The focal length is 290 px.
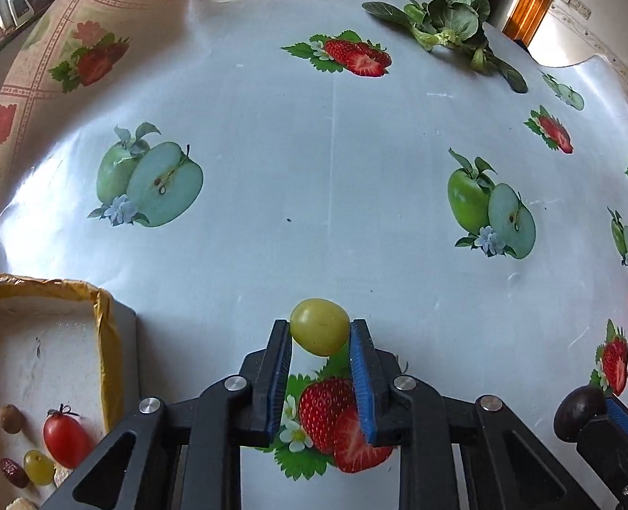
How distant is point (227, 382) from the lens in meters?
0.078

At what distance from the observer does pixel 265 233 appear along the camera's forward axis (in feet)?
0.541

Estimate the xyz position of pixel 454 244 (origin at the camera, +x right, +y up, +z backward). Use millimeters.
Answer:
(92, 7, -173)

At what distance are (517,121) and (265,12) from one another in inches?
11.01

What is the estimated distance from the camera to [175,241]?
159mm

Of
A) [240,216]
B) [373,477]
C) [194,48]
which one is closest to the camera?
[373,477]

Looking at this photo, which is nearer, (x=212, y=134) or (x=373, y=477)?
(x=373, y=477)

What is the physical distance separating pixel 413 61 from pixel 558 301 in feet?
0.811

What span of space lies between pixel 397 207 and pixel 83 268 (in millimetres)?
212

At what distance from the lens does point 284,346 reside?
0.100 meters

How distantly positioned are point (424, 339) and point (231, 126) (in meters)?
0.183

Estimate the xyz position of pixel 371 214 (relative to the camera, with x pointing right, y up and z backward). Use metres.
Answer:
(0.035, 0.024, -0.173)

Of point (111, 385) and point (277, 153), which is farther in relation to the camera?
point (277, 153)

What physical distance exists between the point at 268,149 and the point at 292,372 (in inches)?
5.29

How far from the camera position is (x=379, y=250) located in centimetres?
16.7

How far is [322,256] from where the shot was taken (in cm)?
16.3

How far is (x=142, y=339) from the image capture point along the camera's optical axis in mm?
136

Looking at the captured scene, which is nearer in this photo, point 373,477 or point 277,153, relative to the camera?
point 373,477

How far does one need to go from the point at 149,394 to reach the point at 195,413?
0.090m

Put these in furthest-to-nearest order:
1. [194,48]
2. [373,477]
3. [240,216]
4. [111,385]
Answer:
[194,48] > [240,216] > [373,477] > [111,385]

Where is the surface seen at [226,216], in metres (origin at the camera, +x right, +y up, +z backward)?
(-0.052, 0.023, -0.165)

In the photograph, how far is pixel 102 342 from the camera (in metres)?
0.098

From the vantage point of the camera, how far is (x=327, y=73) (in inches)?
7.61
